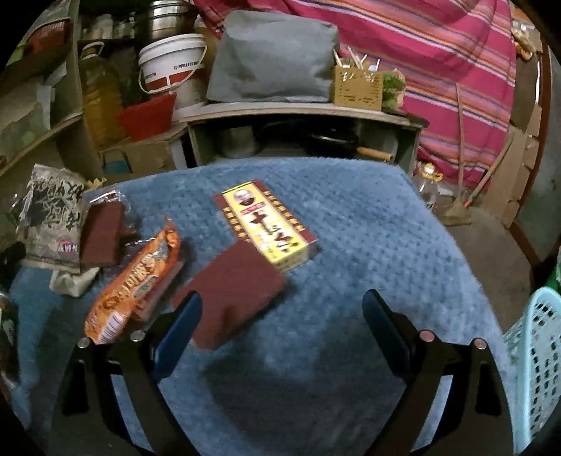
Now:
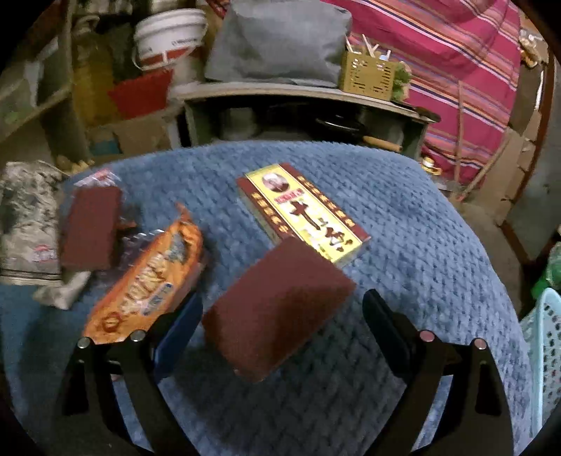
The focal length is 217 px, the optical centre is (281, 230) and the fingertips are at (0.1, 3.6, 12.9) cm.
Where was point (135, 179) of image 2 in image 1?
[137, 197]
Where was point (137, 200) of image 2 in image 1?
[139, 214]
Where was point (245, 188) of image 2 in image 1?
[220, 203]
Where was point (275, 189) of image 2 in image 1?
[242, 203]
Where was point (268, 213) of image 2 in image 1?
[232, 223]
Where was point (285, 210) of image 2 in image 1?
[246, 220]
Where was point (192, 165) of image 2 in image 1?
[184, 184]
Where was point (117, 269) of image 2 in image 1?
[120, 267]
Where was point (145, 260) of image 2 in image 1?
[139, 259]
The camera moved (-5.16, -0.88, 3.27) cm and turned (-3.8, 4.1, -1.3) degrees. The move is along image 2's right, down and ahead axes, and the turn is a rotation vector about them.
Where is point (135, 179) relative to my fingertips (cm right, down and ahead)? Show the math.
Same point in image 1: (137, 197)
Lens distortion: too large to triangulate
Depth by eye ≈ 22.6 cm
Right of the camera ≈ -18.8 cm
Down from the camera ≈ -6.5 cm
Offset = (right, down, depth) − fingertips = (-18.8, -6.5, 22.6) − (0.1, 3.6, 12.9) = (-18.9, -10.1, 9.7) cm
If I closed now, would that point be between the fingertips? no
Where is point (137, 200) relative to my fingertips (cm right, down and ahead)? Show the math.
Same point in image 1: (139, 214)
Lens distortion: too large to triangulate
Depth by eye ≈ 20.3 cm
Right of the camera ≈ -16.2 cm
Down from the camera ≈ -3.4 cm
Offset = (right, down, depth) − fingertips = (-16.2, -3.4, 20.3) − (0.1, 3.6, 12.9) = (-16.3, -7.0, 7.4) cm
If I closed now, would that point be between the fingertips? no
